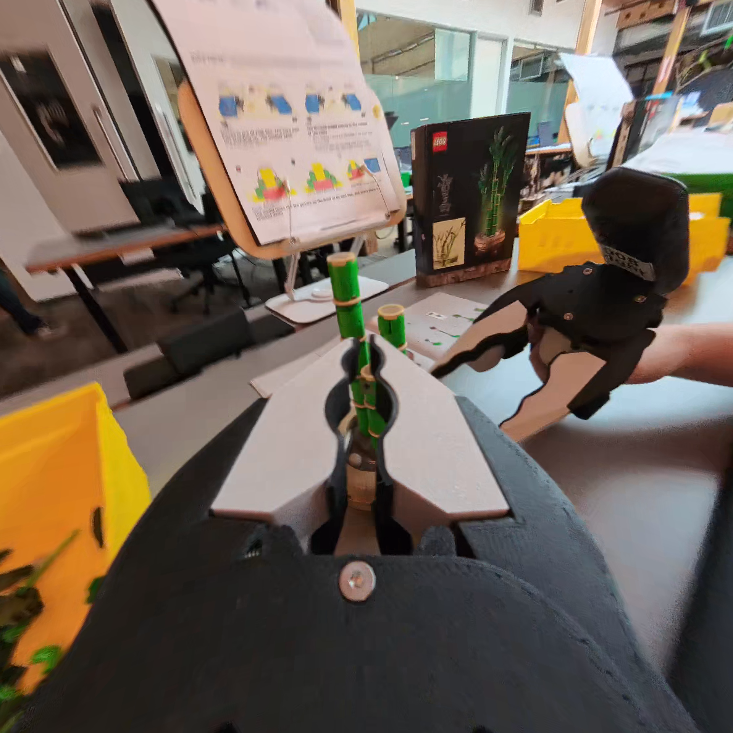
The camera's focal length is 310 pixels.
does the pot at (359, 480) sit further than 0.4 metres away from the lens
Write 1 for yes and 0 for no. 0
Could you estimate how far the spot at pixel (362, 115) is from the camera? Approximately 52.5 centimetres.
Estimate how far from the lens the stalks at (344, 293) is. Approximately 17.4 centimetres.
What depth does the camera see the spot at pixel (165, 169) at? Approximately 338.7 centimetres.
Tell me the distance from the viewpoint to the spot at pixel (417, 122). Approximately 497.8 centimetres.
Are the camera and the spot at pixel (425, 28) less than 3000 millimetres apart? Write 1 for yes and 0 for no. 0
